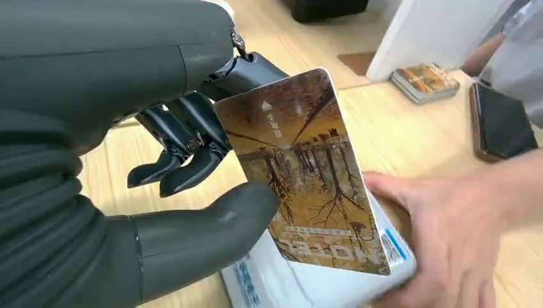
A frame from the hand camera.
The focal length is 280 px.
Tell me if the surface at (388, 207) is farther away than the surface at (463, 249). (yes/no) Yes.
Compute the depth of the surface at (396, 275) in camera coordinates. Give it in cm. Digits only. 16
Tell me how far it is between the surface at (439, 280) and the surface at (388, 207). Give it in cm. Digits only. 7
